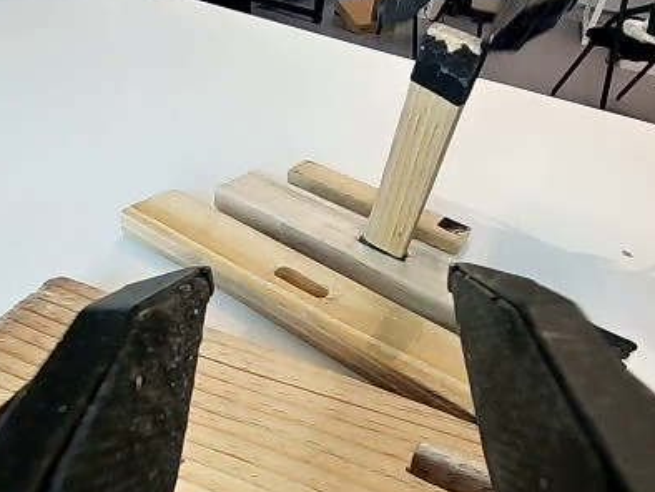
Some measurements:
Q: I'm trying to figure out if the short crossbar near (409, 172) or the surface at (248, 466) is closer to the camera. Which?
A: the surface at (248, 466)
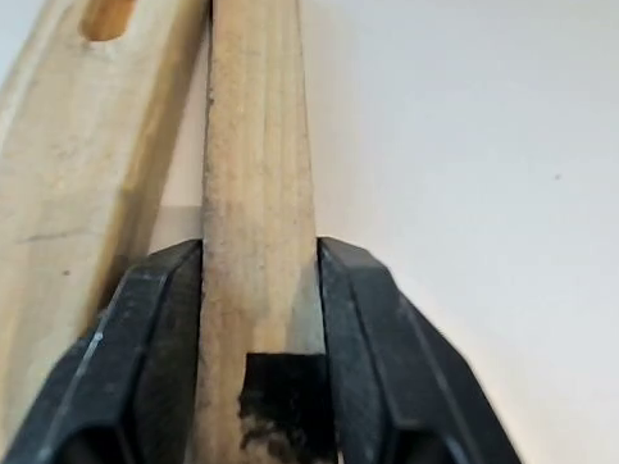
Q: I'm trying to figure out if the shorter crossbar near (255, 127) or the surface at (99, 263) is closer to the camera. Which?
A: the surface at (99, 263)
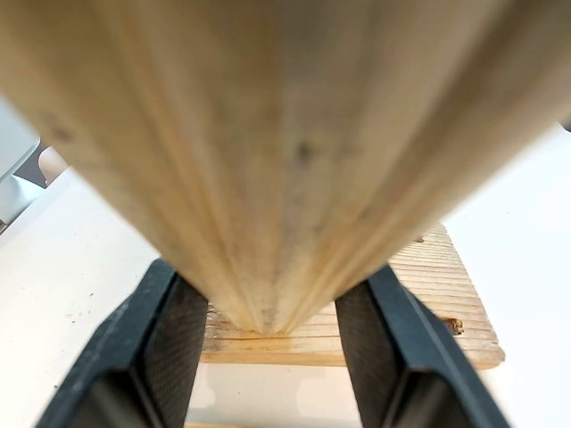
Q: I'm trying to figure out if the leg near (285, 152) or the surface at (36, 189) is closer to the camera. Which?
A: the leg near (285, 152)
